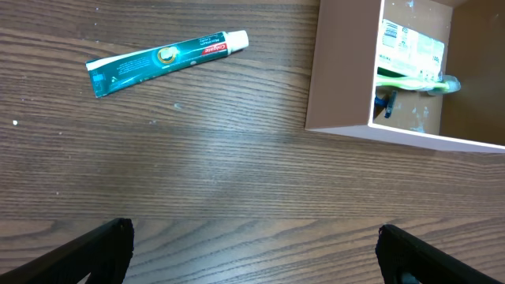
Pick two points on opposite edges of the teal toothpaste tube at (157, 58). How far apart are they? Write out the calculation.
Actual size ≈ 14.4 cm
Edges: (91, 80), (243, 30)
Apparent size = √((243 − 91)² + (80 − 30)²) = 160 px
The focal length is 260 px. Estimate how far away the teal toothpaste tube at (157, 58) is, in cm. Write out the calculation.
Distance from the camera = focal length × actual size / apparent size = 260 × 14.4 / 160 = 23.4 cm
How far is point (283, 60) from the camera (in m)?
0.27
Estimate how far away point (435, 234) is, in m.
0.33
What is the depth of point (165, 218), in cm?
24.6
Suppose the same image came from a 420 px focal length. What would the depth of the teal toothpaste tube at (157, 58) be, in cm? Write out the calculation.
Distance from the camera = focal length × actual size / apparent size = 420 × 14.4 / 160 = 37.8 cm
